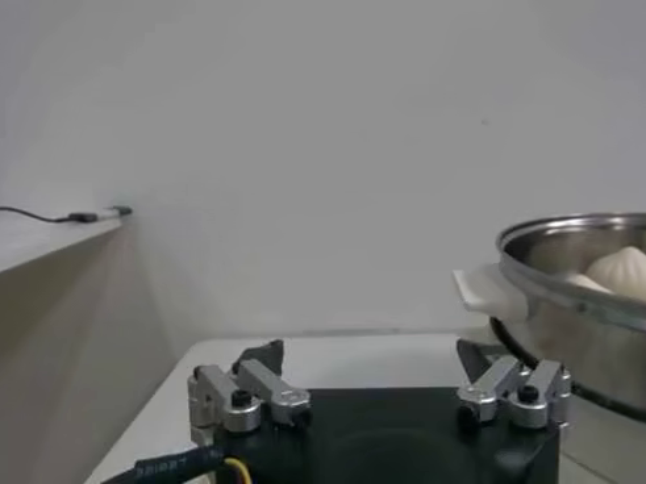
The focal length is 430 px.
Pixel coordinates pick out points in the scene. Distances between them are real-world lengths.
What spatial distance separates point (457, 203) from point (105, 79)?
550mm

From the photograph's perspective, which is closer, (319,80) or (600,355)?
(600,355)

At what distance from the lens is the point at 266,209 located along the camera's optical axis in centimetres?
67.5

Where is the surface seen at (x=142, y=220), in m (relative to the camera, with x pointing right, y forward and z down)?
(-0.284, 0.702, -0.034)

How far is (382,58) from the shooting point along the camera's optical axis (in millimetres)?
598

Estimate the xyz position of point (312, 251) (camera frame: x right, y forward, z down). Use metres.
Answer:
(-0.015, 0.684, 0.015)

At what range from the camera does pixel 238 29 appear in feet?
2.004

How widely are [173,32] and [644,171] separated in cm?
70.4

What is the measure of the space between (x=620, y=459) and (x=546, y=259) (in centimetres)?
21.9

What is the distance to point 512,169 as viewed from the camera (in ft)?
2.017

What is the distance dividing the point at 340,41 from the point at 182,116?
255 mm

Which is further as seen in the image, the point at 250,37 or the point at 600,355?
the point at 250,37

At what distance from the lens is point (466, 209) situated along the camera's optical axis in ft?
2.096

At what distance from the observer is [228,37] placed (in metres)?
0.615

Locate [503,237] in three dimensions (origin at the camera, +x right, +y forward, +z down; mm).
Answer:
(167, 390, -4)

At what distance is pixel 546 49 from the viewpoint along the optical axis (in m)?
0.568

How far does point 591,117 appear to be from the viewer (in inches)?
22.99

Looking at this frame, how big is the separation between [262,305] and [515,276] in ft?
1.565

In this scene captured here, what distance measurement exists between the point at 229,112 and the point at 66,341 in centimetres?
49.3

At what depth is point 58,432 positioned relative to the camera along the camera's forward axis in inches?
32.44

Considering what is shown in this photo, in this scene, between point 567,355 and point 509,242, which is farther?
point 509,242

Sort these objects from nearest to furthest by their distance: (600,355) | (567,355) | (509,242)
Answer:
(600,355), (567,355), (509,242)

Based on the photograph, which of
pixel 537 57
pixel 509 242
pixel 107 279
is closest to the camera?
pixel 509 242
